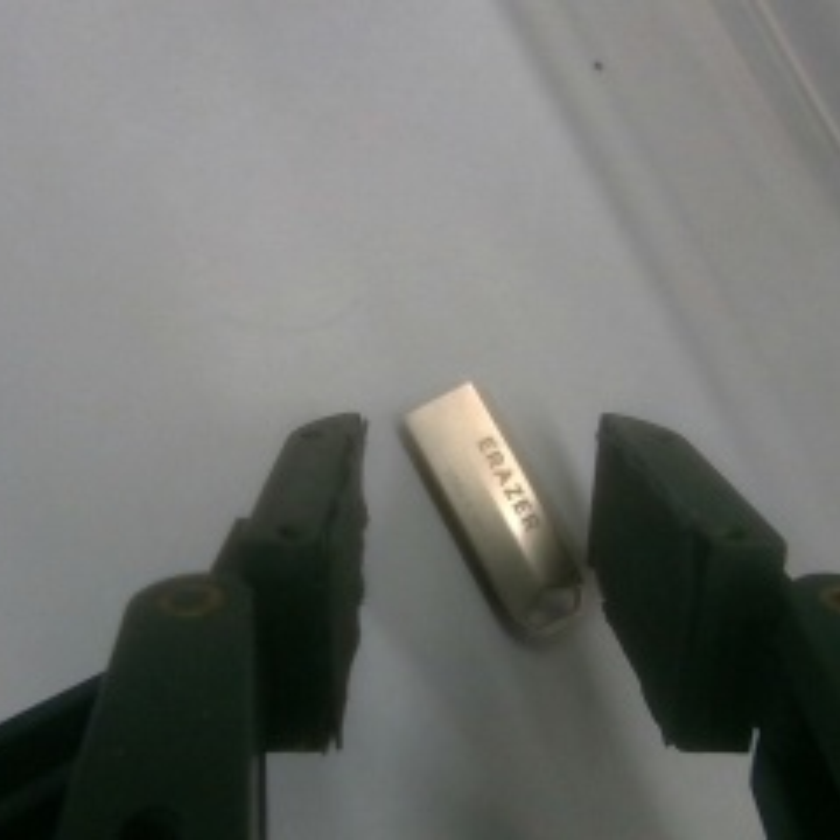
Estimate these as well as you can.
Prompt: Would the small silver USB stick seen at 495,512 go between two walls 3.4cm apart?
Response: Yes

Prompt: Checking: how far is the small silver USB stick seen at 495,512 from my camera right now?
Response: Roughly 11.3cm.

